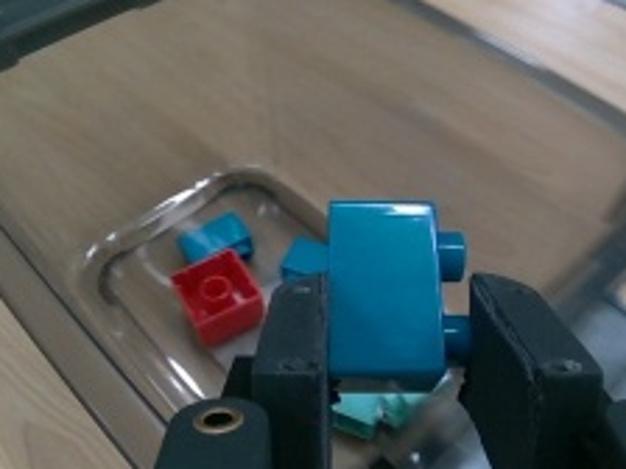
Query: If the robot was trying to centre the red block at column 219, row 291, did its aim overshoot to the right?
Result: Yes
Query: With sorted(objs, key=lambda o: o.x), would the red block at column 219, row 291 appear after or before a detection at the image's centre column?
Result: Before
